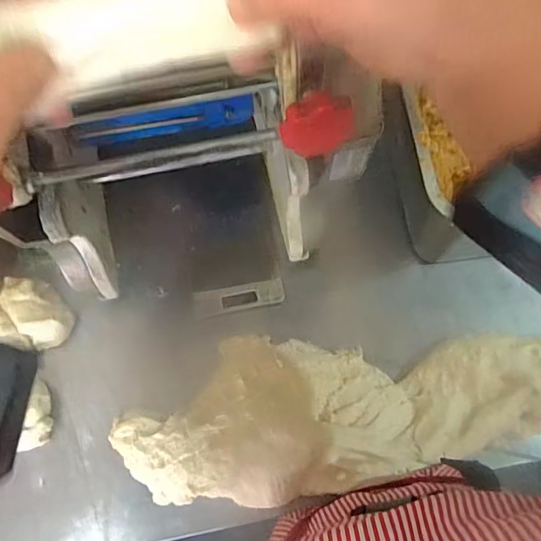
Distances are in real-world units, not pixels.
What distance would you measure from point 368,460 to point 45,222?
0.377 m

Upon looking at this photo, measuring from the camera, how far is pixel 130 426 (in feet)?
1.701

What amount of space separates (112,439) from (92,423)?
0.044 metres

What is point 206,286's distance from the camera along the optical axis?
1.979 feet

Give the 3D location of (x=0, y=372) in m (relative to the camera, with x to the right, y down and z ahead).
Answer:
(-0.119, 0.047, 0.224)

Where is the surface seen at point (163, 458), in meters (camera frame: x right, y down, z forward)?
(-0.108, 0.192, 0.491)

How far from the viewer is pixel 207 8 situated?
0.830 ft

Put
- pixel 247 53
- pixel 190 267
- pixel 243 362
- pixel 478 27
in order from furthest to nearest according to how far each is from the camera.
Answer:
pixel 190 267 → pixel 243 362 → pixel 247 53 → pixel 478 27

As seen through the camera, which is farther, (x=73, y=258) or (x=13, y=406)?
(x=73, y=258)

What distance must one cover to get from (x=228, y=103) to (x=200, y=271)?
190mm

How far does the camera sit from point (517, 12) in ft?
0.670

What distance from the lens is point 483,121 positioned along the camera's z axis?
235mm

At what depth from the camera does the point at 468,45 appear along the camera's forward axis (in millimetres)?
216

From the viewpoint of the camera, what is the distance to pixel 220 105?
521 mm

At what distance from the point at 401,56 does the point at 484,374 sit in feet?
1.298

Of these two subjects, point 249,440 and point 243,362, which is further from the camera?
point 243,362

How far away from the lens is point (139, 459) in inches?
19.66

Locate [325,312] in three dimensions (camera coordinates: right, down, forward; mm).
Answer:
(73, 59, 657)

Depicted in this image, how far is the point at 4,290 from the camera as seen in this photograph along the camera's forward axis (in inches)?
23.14

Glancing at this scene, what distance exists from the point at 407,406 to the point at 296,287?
22.6cm

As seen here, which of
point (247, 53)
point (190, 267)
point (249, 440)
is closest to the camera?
point (247, 53)

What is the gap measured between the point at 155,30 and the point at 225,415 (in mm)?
366

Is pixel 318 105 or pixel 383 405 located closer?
pixel 318 105
